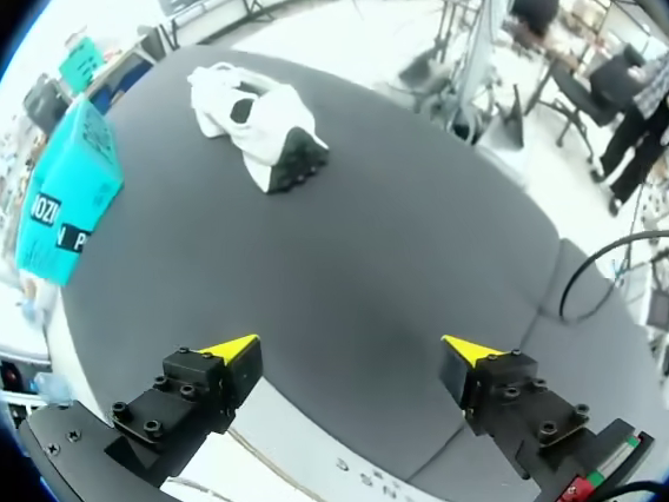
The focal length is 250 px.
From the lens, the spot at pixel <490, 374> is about 5.8 cm away.
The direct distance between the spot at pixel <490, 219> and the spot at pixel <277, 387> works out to 29.4 cm.
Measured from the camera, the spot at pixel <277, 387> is 21.4 cm away.
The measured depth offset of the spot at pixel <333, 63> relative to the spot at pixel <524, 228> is 122.7 cm.
